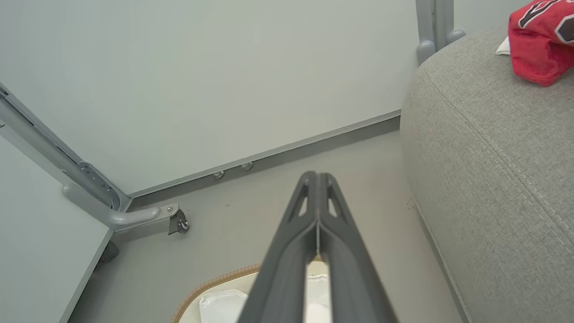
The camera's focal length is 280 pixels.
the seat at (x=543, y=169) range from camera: 194 millimetres
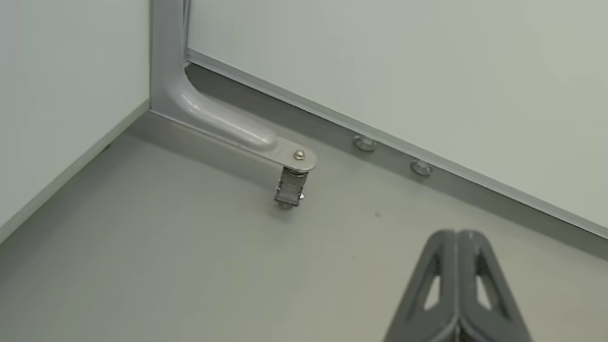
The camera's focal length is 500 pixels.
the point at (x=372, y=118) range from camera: 747 millimetres
